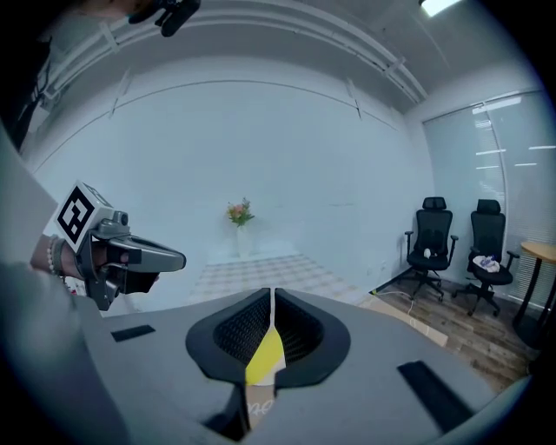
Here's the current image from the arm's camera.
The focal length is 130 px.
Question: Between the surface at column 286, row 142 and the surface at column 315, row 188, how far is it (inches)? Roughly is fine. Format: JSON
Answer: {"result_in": 17}

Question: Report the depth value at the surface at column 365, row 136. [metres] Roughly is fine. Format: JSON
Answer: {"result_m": 1.12}

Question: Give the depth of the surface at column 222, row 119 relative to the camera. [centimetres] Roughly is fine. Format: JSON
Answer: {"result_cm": 83}

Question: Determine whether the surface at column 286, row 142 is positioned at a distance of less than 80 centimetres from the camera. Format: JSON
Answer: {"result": false}

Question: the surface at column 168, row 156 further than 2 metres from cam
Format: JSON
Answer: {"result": false}

